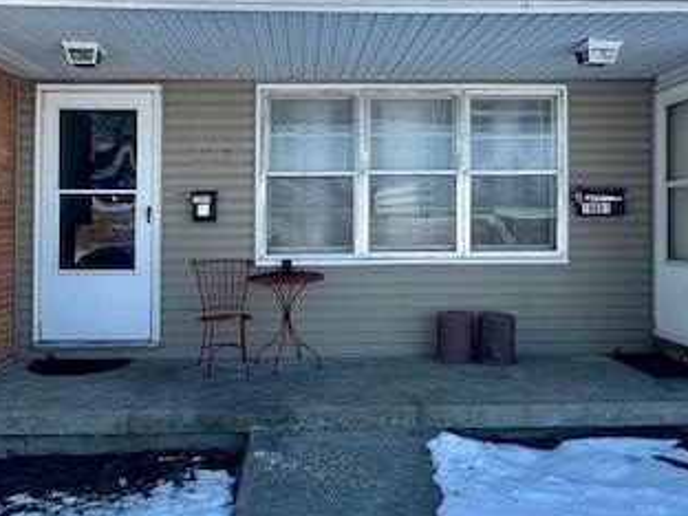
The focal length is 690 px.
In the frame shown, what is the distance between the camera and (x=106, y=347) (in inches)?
233

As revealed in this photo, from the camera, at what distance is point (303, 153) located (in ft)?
19.5

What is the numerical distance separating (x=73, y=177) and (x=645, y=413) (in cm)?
474

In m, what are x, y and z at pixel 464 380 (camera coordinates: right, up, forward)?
(0.86, -0.86, 4.78)

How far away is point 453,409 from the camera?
164 inches

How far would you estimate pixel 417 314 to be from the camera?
575 centimetres

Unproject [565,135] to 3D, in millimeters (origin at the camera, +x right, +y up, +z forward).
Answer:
(1866, 1030, 5626)

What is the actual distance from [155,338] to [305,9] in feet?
10.1

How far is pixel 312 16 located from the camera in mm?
4190

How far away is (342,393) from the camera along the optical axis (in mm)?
4546

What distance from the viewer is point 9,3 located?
4.08 m

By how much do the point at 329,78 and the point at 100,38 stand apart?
1742 mm

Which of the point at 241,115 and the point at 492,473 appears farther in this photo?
the point at 241,115

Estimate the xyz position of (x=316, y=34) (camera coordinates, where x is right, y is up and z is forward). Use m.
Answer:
(-0.15, 1.42, 4.52)

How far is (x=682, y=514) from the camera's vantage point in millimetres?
2823

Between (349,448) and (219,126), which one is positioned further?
(219,126)

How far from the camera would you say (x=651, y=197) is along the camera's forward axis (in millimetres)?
5551

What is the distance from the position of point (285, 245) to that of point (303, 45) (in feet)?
5.82

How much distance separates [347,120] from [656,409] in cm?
337

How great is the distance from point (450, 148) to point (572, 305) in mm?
1679

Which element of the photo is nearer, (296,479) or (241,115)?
(296,479)
